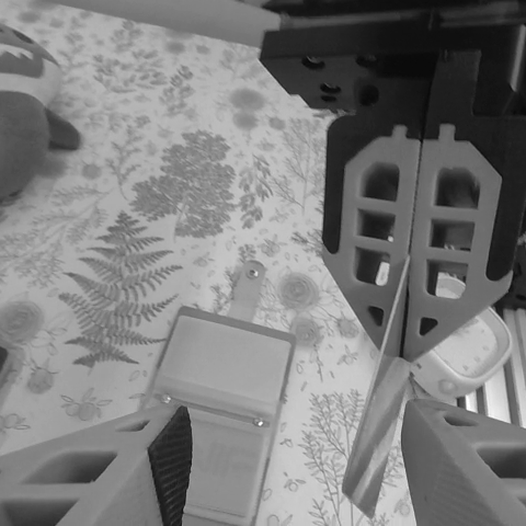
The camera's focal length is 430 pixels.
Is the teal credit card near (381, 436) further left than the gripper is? No.
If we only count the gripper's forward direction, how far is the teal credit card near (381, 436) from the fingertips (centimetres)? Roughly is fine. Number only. 1
